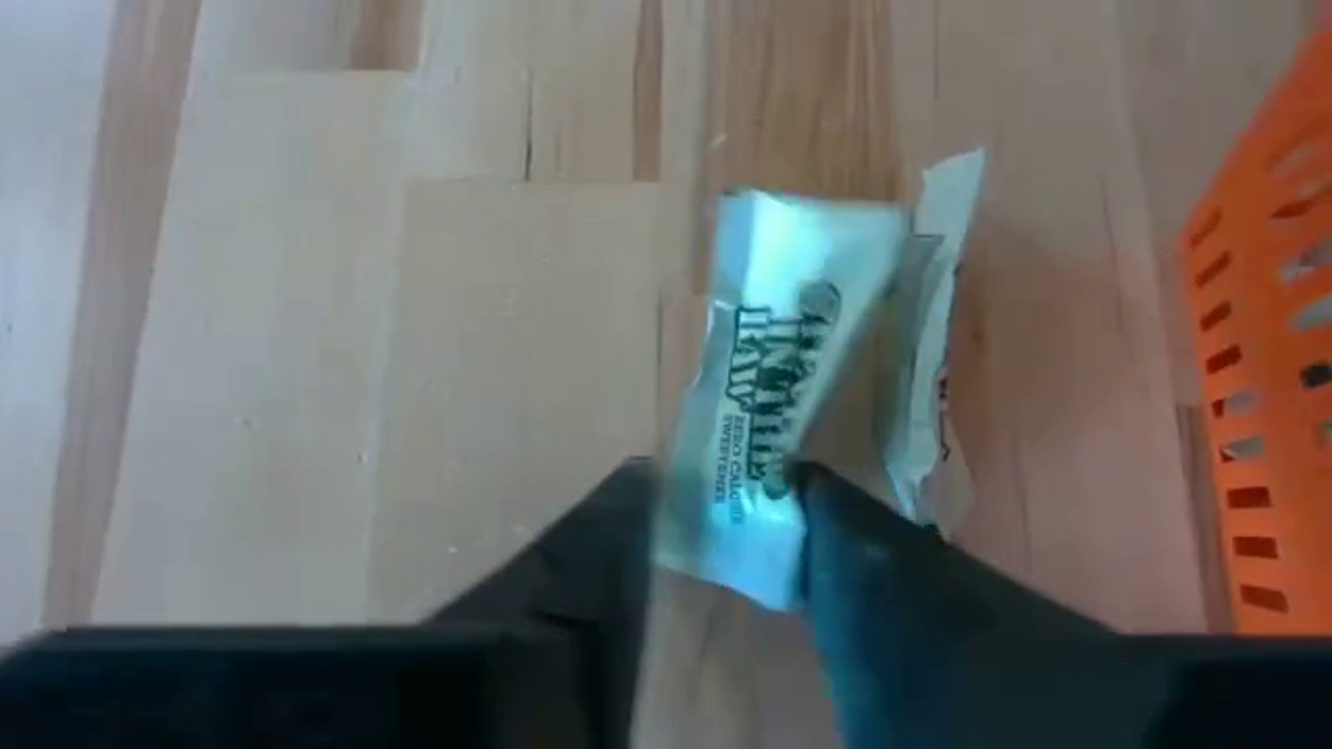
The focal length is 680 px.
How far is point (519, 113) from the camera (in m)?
0.124
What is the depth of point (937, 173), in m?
0.118
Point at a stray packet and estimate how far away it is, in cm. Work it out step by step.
Pixel: (806, 252)
Edge pixels: (707, 578), (819, 199)
Span in pixels = √((819 − 707)² + (578 − 199)²) = 395 px
Actual span ≈ 6.5 cm
Distance = focal length × actual span ÷ span in pixels = 680 × 6.5 ÷ 395 = 11.2 cm
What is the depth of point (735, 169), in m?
0.122
